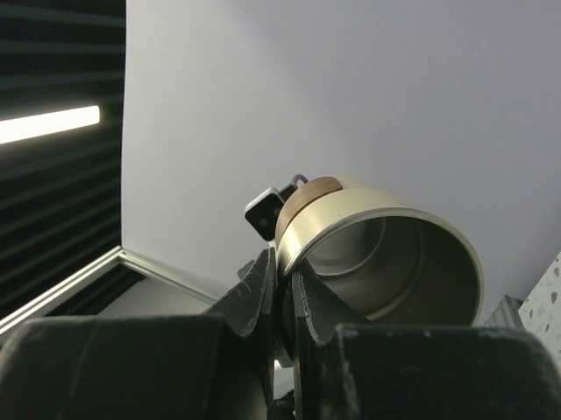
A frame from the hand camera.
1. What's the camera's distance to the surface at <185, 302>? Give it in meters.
roughly 3.102 metres
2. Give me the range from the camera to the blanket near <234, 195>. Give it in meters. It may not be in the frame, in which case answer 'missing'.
missing
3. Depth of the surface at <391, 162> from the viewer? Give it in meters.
roughly 0.632 metres
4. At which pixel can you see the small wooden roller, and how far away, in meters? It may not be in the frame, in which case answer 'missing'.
missing
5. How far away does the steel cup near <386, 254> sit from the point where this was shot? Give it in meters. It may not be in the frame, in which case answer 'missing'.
roughly 0.190 metres
